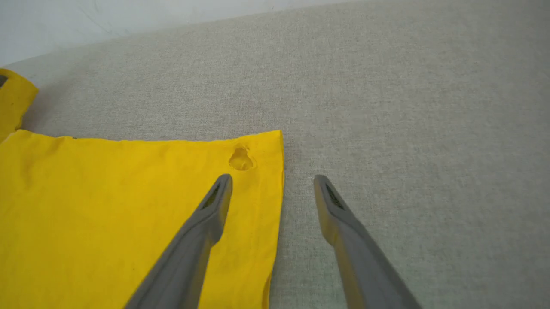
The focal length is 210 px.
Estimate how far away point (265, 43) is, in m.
0.248
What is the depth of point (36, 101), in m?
0.281
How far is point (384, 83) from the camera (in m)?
0.188
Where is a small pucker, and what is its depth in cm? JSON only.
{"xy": [240, 159], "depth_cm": 16.4}
